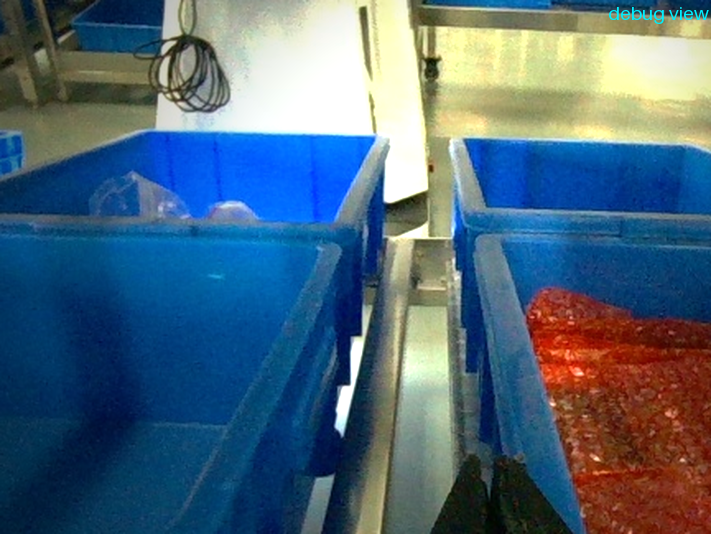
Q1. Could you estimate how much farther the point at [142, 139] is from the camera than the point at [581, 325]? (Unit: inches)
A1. approximately 19.6 inches

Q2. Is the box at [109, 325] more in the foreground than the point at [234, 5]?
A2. yep

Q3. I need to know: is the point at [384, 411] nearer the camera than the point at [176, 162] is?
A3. yep

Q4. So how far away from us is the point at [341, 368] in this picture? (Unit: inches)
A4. approximately 20.4 inches

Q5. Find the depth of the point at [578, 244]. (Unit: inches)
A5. approximately 18.5 inches

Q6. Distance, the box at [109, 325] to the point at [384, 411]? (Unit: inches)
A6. approximately 8.6 inches

